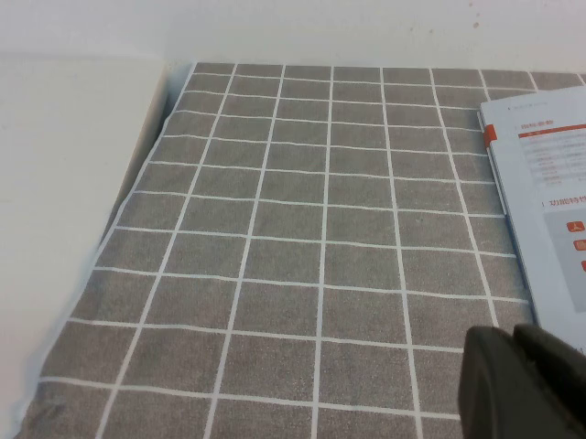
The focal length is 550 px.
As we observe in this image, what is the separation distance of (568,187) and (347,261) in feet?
0.537

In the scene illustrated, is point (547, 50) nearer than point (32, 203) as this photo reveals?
No

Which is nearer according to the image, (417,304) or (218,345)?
(218,345)

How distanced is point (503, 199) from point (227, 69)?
11.85 inches

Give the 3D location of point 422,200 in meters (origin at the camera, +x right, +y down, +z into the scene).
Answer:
(0.094, -0.019, 0.393)

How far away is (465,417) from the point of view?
110 mm

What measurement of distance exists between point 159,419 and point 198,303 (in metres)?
0.072

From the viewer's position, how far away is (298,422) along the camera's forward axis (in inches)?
10.18

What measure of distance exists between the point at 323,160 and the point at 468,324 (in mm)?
179

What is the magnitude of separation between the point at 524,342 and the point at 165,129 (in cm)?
40.0

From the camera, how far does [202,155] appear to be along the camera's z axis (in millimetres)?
432

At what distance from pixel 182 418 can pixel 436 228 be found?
0.205 meters

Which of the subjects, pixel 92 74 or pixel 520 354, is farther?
pixel 92 74

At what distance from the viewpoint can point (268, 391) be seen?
10.65 inches

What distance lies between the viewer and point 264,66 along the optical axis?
1.836 feet

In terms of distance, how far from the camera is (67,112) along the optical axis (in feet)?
1.570

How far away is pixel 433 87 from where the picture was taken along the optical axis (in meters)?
0.532

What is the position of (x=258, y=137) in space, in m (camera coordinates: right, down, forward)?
(-0.026, -0.074, 0.455)

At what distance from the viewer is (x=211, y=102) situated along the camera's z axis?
497 millimetres

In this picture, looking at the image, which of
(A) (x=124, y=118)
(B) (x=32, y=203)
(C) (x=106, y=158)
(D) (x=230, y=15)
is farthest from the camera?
(D) (x=230, y=15)

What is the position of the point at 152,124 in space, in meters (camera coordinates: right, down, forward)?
(-0.121, -0.090, 0.487)

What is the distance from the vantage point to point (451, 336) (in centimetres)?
30.0

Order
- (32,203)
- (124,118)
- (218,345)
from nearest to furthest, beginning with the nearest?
(218,345)
(32,203)
(124,118)
